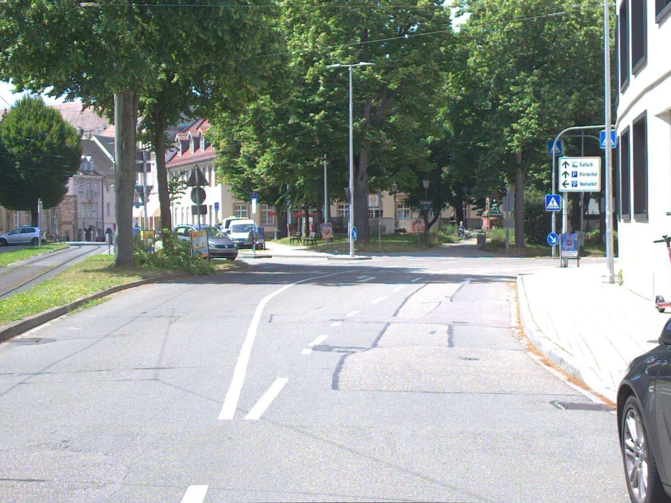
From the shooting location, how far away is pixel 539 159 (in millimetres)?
78059

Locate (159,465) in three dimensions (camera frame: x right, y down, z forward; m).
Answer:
(-1.13, 1.37, 9.27)

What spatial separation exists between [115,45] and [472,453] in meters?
31.6

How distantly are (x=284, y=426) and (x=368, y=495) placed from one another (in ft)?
9.56

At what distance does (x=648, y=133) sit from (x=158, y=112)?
2284cm

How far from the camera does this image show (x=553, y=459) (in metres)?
9.73

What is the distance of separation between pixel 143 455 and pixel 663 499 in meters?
3.90

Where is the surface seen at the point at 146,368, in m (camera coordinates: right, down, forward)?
(-2.09, 1.29, 15.92)

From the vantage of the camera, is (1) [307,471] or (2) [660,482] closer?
(2) [660,482]

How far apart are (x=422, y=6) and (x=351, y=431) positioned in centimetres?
6449

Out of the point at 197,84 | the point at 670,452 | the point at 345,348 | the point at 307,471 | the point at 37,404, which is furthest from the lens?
the point at 197,84

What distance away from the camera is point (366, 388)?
1385cm

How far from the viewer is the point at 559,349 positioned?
17728 mm

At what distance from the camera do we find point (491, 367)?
16.2 m

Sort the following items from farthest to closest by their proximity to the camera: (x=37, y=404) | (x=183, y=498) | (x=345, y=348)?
(x=345, y=348)
(x=37, y=404)
(x=183, y=498)

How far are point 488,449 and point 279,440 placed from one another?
4.97 feet

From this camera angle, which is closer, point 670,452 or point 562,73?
point 670,452

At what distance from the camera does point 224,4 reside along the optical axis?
41.2 metres

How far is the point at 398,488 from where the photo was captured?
8443 millimetres

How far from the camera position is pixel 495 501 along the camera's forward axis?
8.05 m

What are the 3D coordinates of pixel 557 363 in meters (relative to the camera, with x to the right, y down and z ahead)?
(2.65, 1.33, 17.11)

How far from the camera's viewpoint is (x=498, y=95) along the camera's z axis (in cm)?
7521

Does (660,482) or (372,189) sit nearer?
(660,482)
